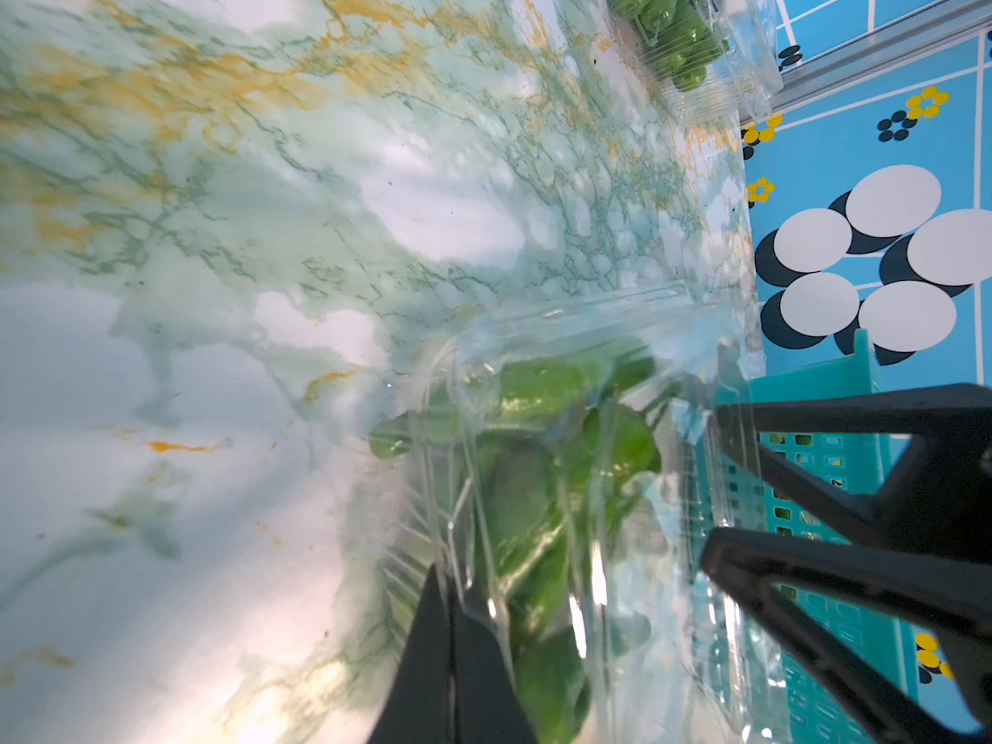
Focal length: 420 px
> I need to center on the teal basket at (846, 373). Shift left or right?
I'd say right.
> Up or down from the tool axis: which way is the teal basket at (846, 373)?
It's down.
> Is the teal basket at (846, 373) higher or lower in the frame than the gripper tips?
In the frame, the teal basket at (846, 373) appears higher than the gripper tips.
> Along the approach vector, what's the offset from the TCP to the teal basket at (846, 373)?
Something like 14.5 centimeters.
